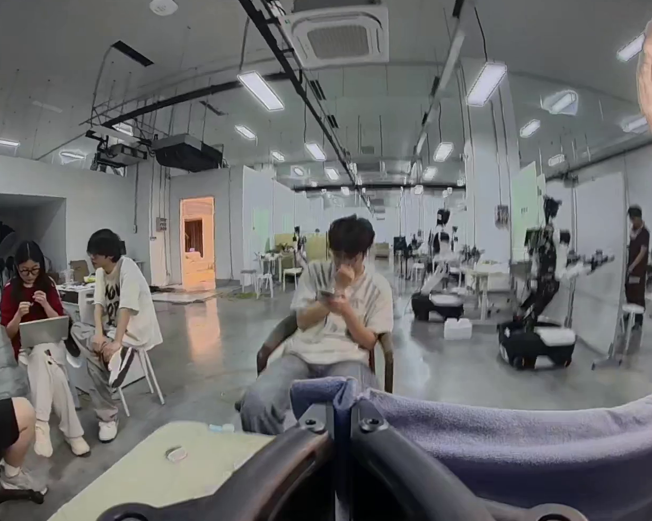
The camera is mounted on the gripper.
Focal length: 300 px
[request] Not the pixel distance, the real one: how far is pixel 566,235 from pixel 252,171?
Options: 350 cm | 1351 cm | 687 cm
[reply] 687 cm
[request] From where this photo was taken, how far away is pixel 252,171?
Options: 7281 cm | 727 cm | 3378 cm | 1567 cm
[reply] 727 cm
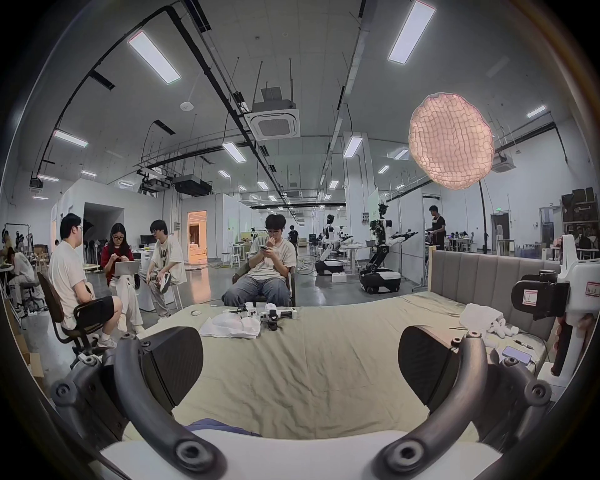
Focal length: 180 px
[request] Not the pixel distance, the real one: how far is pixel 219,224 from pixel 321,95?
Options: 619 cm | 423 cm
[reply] 619 cm
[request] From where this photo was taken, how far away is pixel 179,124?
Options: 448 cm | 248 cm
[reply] 448 cm
